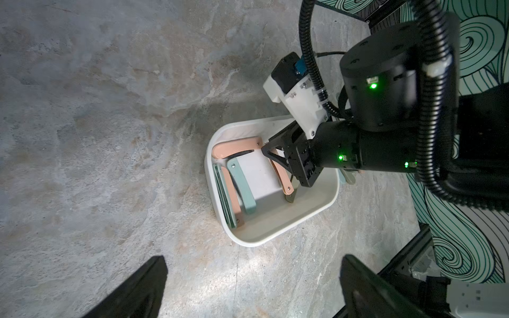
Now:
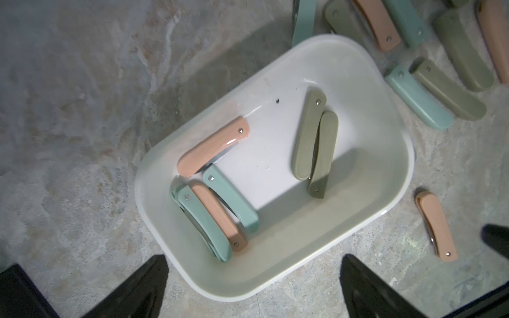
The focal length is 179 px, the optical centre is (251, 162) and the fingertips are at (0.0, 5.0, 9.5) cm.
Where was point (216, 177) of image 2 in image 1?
[237, 166]
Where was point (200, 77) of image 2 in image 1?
[240, 105]
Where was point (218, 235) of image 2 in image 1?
[232, 206]
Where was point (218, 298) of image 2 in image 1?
[238, 242]
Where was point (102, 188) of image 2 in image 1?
[138, 141]
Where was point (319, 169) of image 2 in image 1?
[293, 184]
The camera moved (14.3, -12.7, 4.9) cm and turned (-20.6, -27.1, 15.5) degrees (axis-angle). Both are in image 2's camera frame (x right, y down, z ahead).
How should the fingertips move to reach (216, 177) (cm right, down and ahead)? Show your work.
In image 1: (237, 166)
Lens distortion: small
With the camera's turn undone = (237, 166) rotated by (20.6, 27.1, -15.5) degrees = (319, 88)
Disparity in x = 319 - 216 = 103 px
Pixels from centre = 319 - 251 = 68 px
Depth = (focal length * move right - pixels from centre * move ahead) / disparity = (179 * 14.3 - 68 * 4.9) / 103 = (2559.7 - 333.2) / 103 = 2226.5 / 103 = 21.6 cm
Right of the camera = (x - centre x) * depth / focal length = (216 - 251) * 21.6 / 179 = -4.2 cm
Down from the camera = (y - centre y) * depth / focal length = (177 - 162) * 21.6 / 179 = 1.8 cm
From the fingertips = (right, down, depth) - fingertips = (-4.2, 1.8, 21.6) - (0.0, 5.0, 9.5) = (-4.2, -3.2, 12.1) cm
Would the fingertips close on that exact spot? no
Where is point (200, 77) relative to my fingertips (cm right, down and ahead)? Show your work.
In image 1: (240, 105)
Lens distortion: small
With the camera's turn undone = (240, 105) rotated by (20.6, 27.1, -15.5) degrees = (305, 6)
Disparity in x = 305 - 200 = 105 px
Pixels from centre = 305 - 251 = 54 px
Depth = (focal length * move right - pixels from centre * move ahead) / disparity = (179 * 14.3 - 54 * 4.9) / 105 = (2559.7 - 264.6) / 105 = 2295.1 / 105 = 21.9 cm
Right of the camera ≈ -6.2 cm
Down from the camera ≈ -9.7 cm
From the fingertips = (right, down, depth) - fingertips = (-6.2, -9.7, 21.9) - (0.0, 5.0, 9.5) = (-6.2, -14.7, 12.4) cm
Would the fingertips close on that exact spot? no
